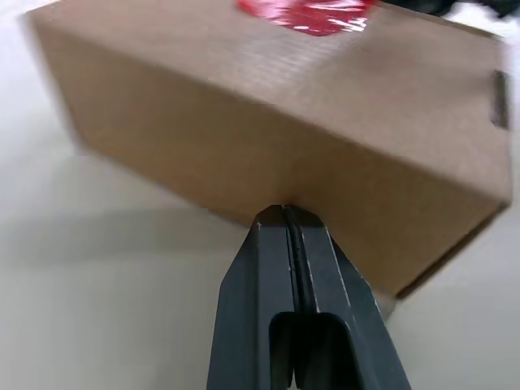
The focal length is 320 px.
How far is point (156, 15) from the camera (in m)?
0.107
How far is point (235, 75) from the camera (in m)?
0.085
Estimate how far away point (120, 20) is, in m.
0.099
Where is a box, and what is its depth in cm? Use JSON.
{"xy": [366, 129], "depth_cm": 7.6}
